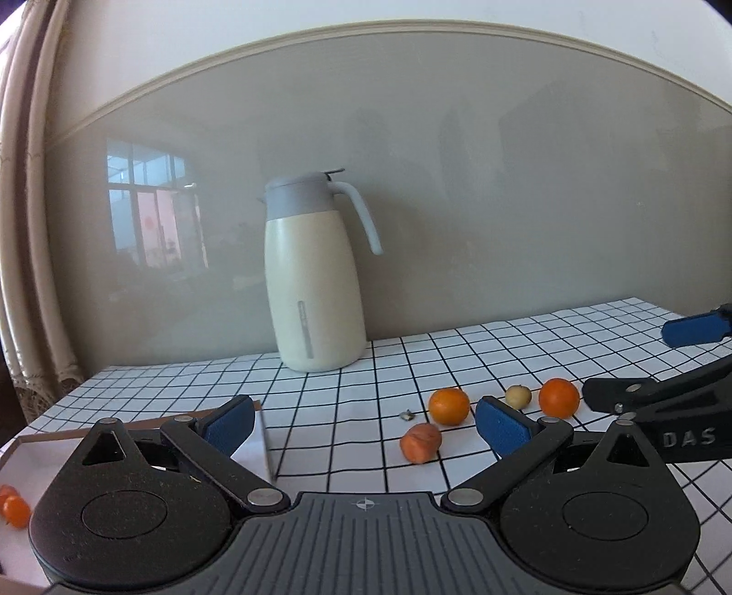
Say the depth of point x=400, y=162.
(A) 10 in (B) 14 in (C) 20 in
C
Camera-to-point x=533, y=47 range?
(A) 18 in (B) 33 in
A
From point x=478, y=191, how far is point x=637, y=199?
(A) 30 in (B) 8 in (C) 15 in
C
